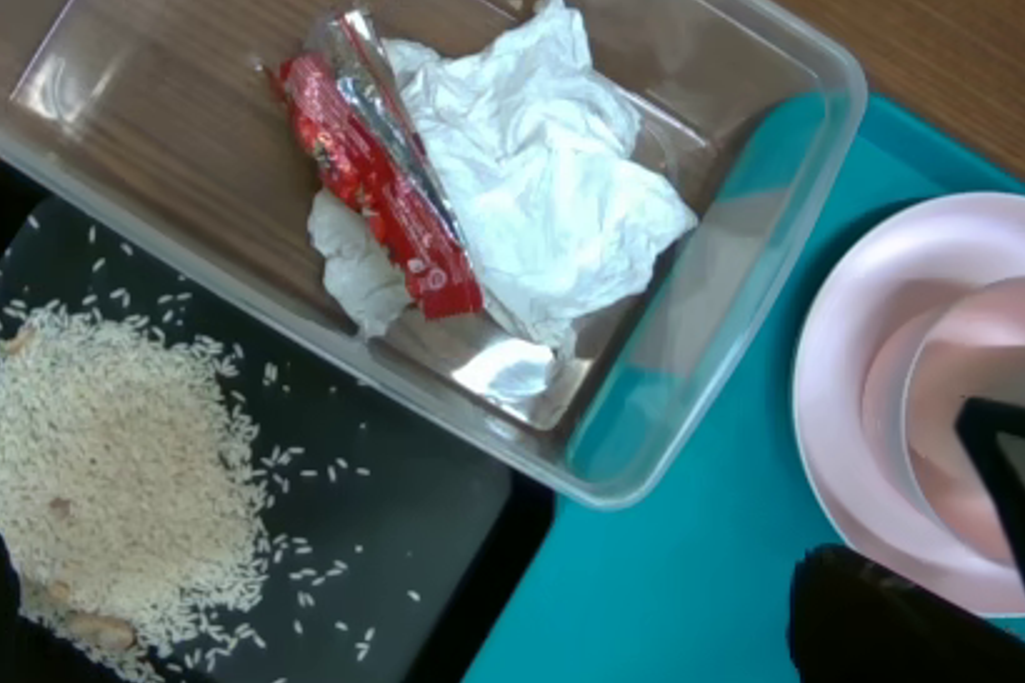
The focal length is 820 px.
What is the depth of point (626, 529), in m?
0.367
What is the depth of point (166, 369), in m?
0.357
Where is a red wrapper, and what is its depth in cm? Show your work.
Pixel: (366, 163)
Edges: (315, 39), (434, 315)
Size in the image = √((434 - 315)² + (315 - 39)²) = 301 px
Actual size ≈ 11.9 cm
Depth = focal length · actual size / size in the image = 820 · 11.9 / 301 = 32.4 cm
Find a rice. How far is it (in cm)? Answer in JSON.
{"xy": [116, 451], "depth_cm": 35.3}
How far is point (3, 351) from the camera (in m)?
0.353
